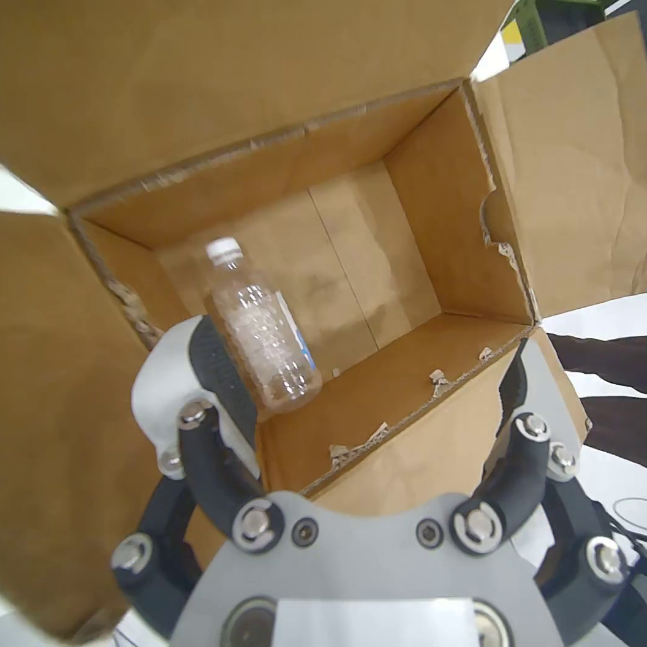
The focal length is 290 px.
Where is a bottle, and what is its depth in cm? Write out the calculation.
Pixel: (261, 326)
Endpoints: (218, 239), (300, 406)
Apparent size = √((300 − 218)² + (406 − 239)²) = 186 px
Actual size ≈ 18.7 cm
Distance = focal length × actual size ÷ apparent size = 290 × 18.7 ÷ 186 = 29.2 cm
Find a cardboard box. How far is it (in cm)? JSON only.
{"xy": [419, 214], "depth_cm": 37.1}
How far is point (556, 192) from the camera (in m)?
0.25
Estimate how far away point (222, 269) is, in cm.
28.7
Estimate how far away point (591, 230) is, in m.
0.26
